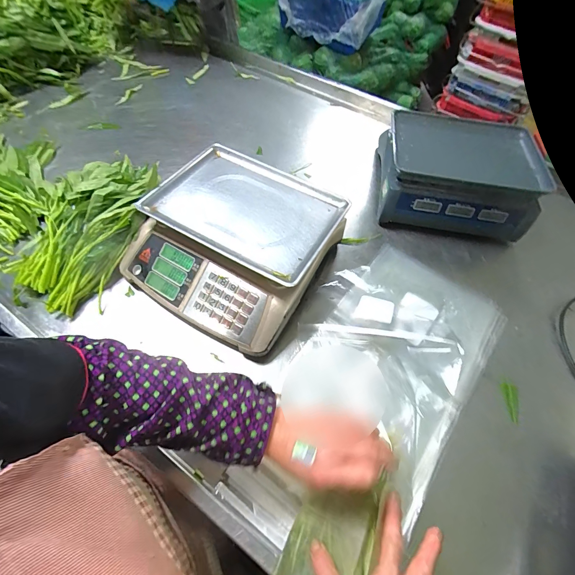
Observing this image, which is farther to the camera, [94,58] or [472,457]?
[94,58]

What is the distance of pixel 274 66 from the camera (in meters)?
1.11

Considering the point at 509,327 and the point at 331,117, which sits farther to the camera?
the point at 331,117

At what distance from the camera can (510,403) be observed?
0.50m

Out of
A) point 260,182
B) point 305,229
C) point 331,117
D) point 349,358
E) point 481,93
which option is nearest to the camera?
point 349,358

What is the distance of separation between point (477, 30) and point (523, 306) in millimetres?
1650

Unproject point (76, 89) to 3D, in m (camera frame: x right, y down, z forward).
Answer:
(-0.665, -0.625, 0.944)

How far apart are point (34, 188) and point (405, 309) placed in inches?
31.67

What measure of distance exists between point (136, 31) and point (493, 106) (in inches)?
69.11

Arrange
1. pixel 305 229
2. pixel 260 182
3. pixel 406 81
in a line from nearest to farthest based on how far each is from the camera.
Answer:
pixel 305 229 → pixel 260 182 → pixel 406 81

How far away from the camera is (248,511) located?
41.4 cm

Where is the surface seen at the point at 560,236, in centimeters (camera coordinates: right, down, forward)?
(76.0, -14.1, 83.2)

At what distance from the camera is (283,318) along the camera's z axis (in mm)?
506

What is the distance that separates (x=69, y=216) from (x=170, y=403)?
18.54 inches

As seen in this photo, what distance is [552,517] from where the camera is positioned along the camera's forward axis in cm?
43.7

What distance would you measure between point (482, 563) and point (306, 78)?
1.30 meters

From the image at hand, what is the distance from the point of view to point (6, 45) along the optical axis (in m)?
0.84

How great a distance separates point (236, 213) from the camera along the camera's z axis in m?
0.56

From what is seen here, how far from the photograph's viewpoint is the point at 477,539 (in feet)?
1.51

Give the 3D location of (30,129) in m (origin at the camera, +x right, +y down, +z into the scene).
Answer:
(-0.681, -0.419, 0.792)

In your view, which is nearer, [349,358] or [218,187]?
[349,358]

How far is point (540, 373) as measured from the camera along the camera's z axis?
0.55 meters

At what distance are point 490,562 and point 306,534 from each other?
0.32 m
